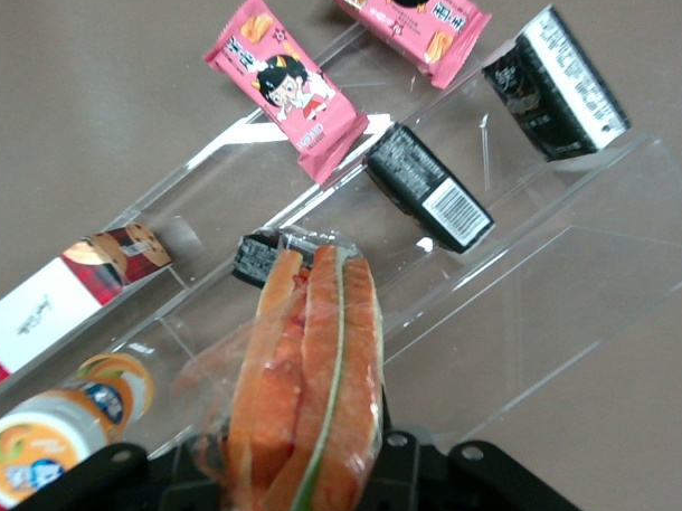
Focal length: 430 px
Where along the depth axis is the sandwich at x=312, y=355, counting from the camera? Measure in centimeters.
11.7cm
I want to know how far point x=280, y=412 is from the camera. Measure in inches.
4.1in
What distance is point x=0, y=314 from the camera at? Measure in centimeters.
26.1cm
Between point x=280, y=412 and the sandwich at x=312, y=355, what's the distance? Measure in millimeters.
18mm
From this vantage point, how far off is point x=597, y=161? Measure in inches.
9.2in
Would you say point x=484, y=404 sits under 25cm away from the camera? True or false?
false
